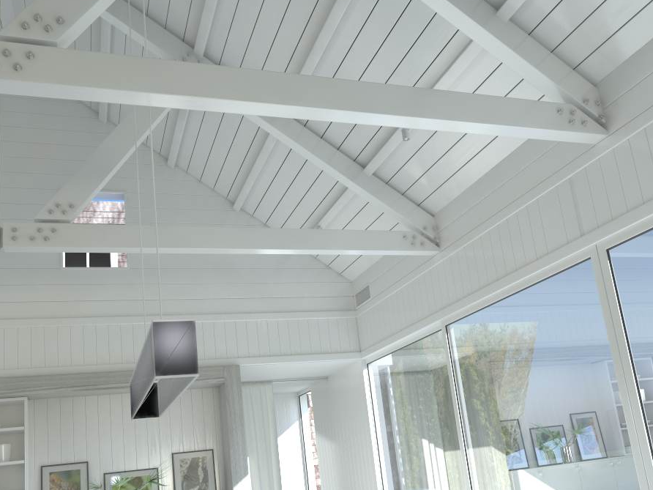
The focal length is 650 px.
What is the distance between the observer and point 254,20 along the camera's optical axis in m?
5.76

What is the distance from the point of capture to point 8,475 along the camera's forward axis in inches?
274

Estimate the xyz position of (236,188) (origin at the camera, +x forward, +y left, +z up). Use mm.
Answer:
(8168, 1118, 692)

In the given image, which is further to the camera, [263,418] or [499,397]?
[263,418]

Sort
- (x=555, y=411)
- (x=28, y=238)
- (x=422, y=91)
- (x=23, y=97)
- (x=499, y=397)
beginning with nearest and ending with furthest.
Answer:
1. (x=422, y=91)
2. (x=555, y=411)
3. (x=28, y=238)
4. (x=499, y=397)
5. (x=23, y=97)

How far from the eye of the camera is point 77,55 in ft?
11.1

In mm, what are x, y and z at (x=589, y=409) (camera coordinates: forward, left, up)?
(4579, -1909, -1191)

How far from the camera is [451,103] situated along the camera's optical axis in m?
4.13

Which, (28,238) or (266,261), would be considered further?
(266,261)

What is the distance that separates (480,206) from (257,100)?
2.90 m

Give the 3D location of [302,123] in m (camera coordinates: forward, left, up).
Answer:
(6.54, 0.23, 1.19)

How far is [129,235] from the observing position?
552 cm

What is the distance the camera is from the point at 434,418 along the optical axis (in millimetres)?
6701

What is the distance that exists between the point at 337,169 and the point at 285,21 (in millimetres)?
1474

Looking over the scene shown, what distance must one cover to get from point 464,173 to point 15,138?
5.32 meters

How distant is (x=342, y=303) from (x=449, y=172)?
299 centimetres

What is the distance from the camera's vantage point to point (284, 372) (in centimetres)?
866

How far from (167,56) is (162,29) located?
262 mm

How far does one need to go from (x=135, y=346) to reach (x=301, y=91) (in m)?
4.69

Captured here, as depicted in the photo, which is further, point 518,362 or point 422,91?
point 518,362

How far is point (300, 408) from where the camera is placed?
10953 millimetres

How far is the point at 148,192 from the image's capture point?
8162 millimetres

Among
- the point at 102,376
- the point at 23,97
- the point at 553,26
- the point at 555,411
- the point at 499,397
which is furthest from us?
the point at 23,97
